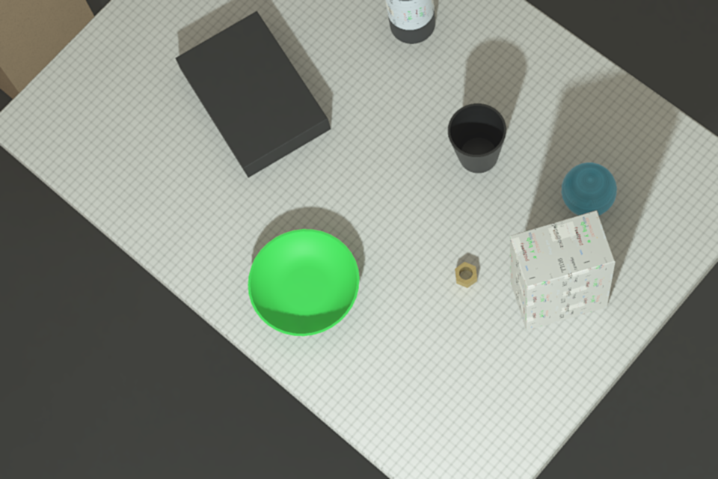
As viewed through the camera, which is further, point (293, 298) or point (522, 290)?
point (293, 298)

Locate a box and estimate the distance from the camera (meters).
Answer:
[253, 93], 1.936 meters

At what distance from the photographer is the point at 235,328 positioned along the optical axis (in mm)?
1870

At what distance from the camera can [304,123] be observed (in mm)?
1916

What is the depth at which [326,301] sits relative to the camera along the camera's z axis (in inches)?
73.45

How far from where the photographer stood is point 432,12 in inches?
76.26

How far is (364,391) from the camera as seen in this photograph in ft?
5.99

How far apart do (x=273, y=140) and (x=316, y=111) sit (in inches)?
2.58

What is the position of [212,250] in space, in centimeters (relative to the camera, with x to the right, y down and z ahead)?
(-18.3, 1.4, 190.7)

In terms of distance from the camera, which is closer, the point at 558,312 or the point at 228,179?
the point at 558,312

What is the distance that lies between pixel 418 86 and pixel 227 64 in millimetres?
246

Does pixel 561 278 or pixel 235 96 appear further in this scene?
pixel 235 96

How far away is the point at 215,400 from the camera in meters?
2.73

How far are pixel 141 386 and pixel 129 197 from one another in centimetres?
87.3

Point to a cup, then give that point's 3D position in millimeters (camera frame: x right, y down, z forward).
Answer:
(477, 136), at (149, -129, 1917)

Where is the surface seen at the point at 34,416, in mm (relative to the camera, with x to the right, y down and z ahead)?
(-586, 319, 2750)

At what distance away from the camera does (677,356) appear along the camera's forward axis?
267.1cm

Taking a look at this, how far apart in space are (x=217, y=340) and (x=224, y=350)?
0.02 meters

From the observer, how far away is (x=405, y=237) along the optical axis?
1.89 m
